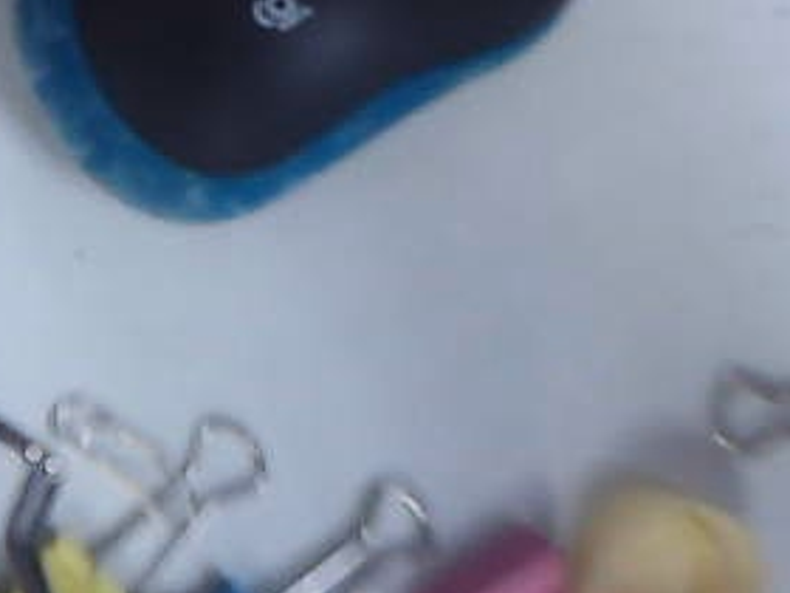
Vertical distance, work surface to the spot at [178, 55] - 0.033 m.
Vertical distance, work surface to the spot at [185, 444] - 0.000 m.
